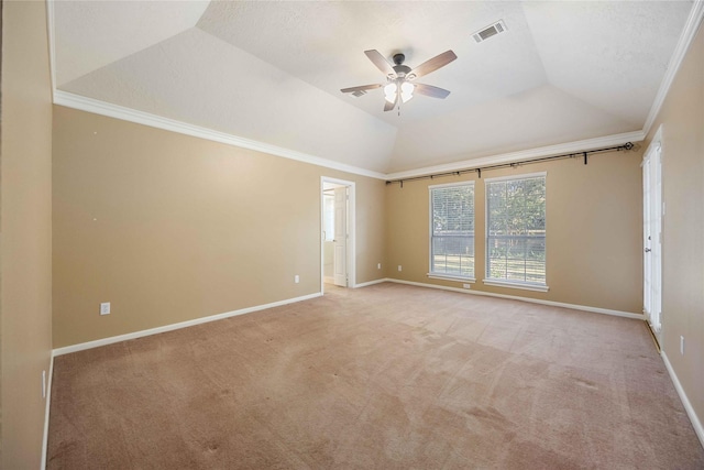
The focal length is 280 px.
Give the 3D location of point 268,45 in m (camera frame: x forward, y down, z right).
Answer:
(2.99, -2.01, -0.88)

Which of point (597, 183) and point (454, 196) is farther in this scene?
point (454, 196)

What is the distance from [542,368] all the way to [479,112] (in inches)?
147

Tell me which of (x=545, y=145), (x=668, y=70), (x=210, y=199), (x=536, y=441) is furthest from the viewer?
(x=545, y=145)

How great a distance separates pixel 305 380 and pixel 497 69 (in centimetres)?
400

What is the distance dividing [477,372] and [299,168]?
13.3 feet

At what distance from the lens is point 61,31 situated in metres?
2.32

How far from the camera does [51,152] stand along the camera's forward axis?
8.75 ft

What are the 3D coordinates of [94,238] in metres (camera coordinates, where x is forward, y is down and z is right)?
(3.01, 0.04, -2.76)

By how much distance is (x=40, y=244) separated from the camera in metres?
1.80

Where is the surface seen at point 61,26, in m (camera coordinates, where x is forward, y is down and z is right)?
(2.29, -1.69, -2.36)

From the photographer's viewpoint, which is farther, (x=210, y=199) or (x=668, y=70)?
(x=210, y=199)

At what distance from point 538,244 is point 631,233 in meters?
1.15

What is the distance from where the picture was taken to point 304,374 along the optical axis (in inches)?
97.1

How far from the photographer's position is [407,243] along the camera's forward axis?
657 cm

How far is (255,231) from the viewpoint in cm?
444

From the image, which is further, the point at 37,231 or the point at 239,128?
the point at 239,128

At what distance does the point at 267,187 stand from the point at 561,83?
4299 mm

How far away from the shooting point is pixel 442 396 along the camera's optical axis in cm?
213

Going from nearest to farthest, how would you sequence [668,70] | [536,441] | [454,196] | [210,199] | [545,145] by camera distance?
[536,441], [668,70], [210,199], [545,145], [454,196]

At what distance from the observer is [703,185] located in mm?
1704

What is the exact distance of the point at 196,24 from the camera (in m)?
2.72

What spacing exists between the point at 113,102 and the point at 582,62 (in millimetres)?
4982
